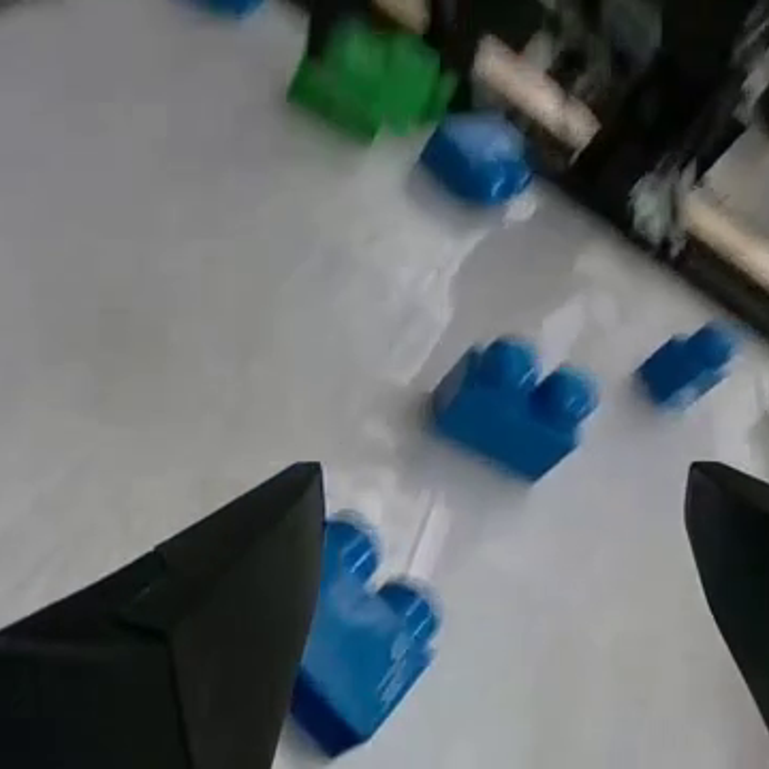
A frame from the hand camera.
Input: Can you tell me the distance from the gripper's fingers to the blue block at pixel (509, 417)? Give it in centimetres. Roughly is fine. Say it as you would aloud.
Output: twenty-one centimetres
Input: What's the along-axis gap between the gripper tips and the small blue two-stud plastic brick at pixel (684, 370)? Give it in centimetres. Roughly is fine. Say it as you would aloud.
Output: thirty-one centimetres
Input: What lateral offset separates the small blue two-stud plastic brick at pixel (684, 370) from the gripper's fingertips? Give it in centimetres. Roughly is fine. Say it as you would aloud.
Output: right fourteen centimetres
